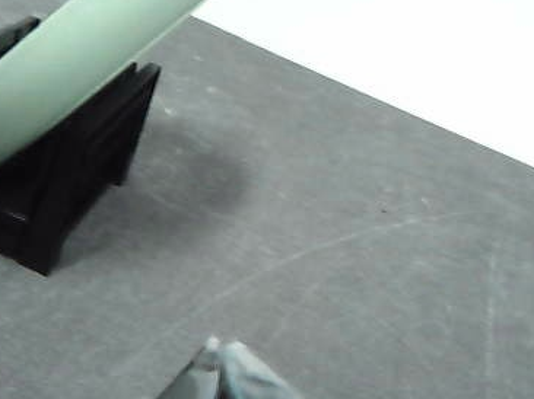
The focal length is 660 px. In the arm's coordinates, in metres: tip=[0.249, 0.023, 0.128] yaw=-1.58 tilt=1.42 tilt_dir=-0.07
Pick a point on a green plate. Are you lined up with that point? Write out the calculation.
Green plate: at (75, 40)
Spot straight below the gripper: below the image
Offset right in the image ≈ -0.061 m
Offset up in the image ≈ 0.131 m
Image right, in the arm's axes = (cos(yaw), sin(yaw)) = (cos(-1.58), sin(-1.58)) = (-0.009, -1.000)
Image up, in the arm's axes = (-sin(yaw), cos(yaw)) = (1.000, -0.009)
Move = offset right × image right + offset up × image up = -0.061 × (-0.009, -1.000) + 0.131 × (1.000, -0.009) = (0.132, 0.060) m
Target = tip + move = (0.249, 0.023) + (0.132, 0.060) = (0.381, 0.083) m
Length of the move = √(0.132² + 0.060²) = 0.145 m
Lined up (within 0.02 m)? 0.145 ≥ 0.02, so no
